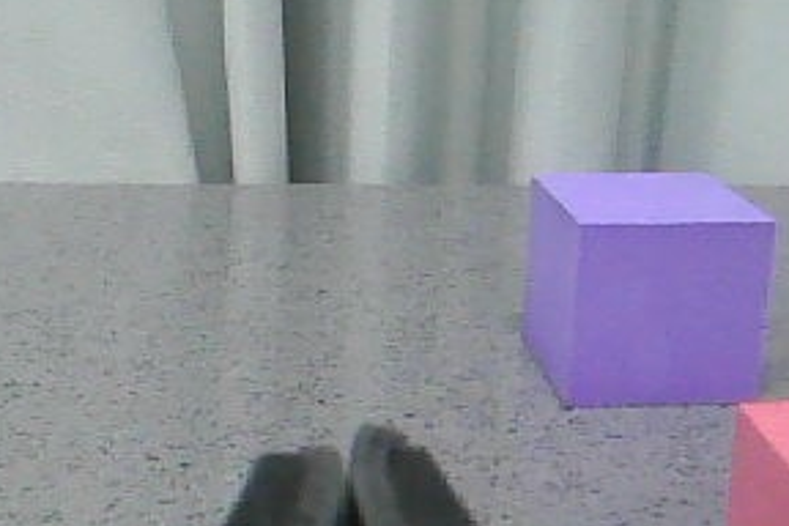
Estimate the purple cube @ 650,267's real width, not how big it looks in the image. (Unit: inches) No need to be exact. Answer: 3
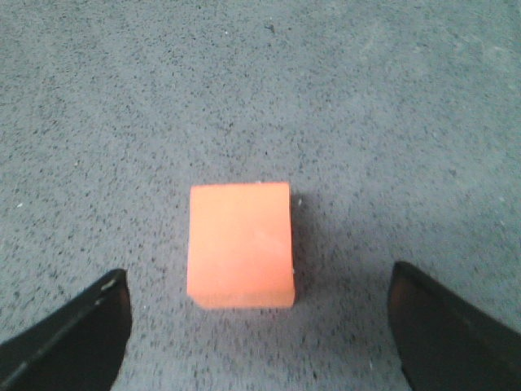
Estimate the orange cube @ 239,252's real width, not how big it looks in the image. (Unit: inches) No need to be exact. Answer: 2
